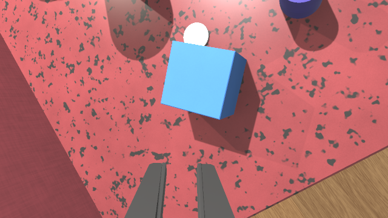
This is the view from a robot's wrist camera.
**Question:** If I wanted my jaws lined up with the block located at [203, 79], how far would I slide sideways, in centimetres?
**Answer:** right 1.4

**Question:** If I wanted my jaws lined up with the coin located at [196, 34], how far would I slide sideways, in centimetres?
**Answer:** right 1.1

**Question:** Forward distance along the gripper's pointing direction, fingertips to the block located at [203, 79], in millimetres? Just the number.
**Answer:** 73

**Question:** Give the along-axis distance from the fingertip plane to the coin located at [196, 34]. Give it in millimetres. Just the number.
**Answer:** 137

